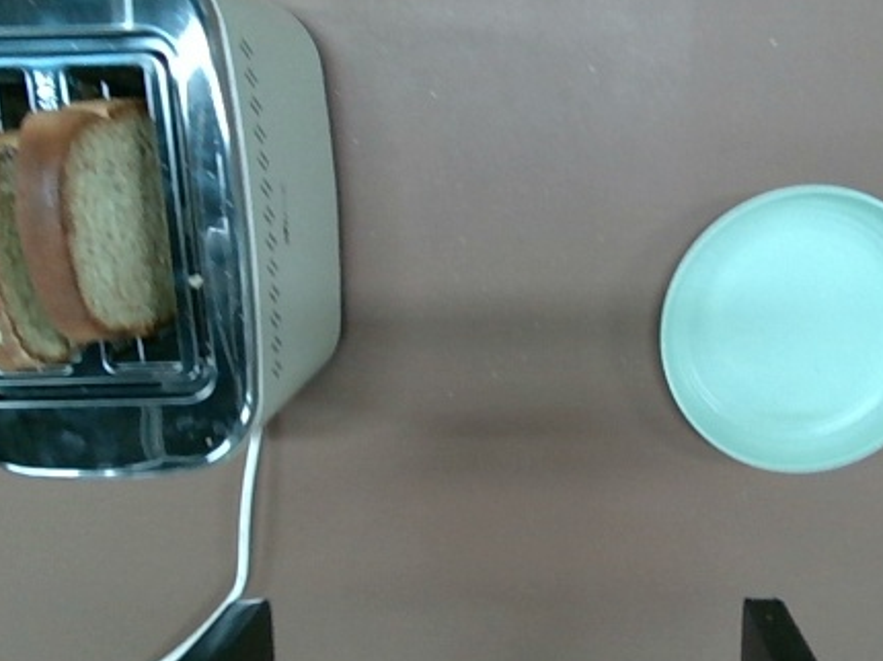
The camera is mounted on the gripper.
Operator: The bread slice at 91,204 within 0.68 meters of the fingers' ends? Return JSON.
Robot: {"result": true}
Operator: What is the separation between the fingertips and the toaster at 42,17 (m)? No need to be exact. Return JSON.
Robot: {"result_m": 0.33}
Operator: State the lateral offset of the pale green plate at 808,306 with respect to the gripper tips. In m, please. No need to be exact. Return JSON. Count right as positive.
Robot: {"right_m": 0.18}
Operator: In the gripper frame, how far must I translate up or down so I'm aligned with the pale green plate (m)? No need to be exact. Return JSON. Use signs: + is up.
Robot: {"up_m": 0.03}
